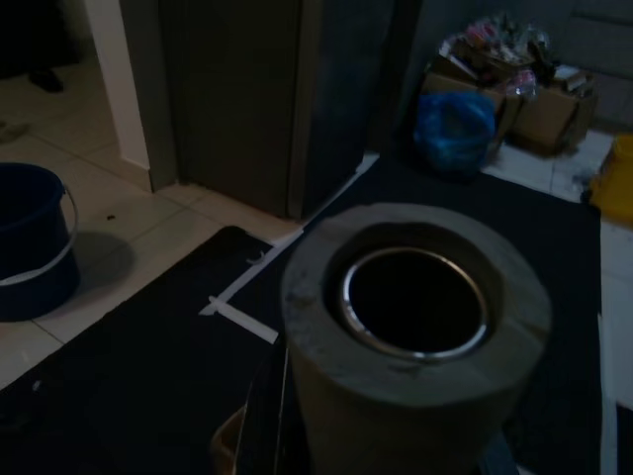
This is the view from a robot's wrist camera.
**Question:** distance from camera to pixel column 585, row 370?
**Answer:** Around 34.1 inches

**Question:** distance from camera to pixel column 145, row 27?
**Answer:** Around 38.8 inches

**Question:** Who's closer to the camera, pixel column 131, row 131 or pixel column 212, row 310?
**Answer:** Pixel column 212, row 310

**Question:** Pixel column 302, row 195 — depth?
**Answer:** Around 43.5 inches

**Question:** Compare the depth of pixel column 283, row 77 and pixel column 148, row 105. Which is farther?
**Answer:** Pixel column 148, row 105

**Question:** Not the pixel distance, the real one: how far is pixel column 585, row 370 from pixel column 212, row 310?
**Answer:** Around 32.5 inches

